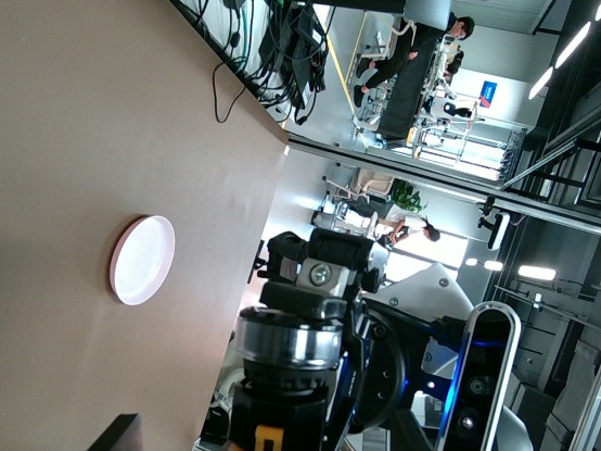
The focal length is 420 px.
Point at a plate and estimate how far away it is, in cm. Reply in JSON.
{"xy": [143, 253], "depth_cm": 83.6}
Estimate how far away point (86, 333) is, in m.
0.76
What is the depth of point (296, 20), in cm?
109.0
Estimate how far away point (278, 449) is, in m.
0.24
